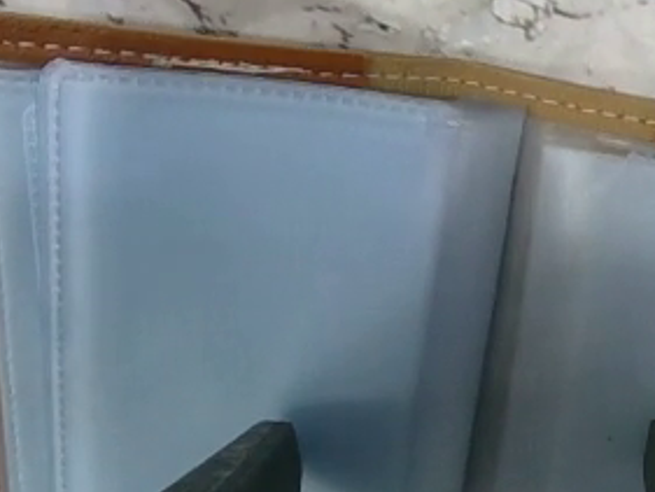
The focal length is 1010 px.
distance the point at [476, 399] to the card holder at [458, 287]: 0.8 inches
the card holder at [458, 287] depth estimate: 5.3 inches
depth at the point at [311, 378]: 5.6 inches
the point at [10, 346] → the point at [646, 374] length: 3.5 inches
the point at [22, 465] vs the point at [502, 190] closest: the point at [502, 190]
